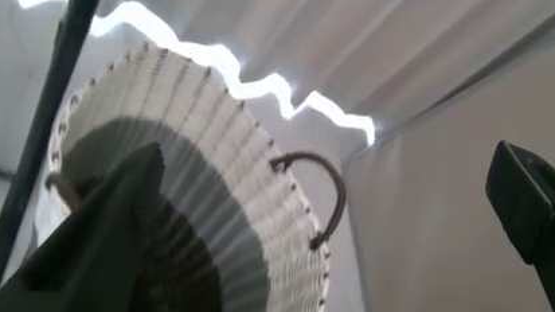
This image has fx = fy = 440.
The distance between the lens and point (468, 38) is 1.23 metres.
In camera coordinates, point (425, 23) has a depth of 1.20 metres.
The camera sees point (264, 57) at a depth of 1.34 metres.
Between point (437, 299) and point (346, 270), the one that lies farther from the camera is point (346, 270).
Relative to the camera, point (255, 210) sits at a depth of 0.72 metres.
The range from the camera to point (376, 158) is 1.39 metres.
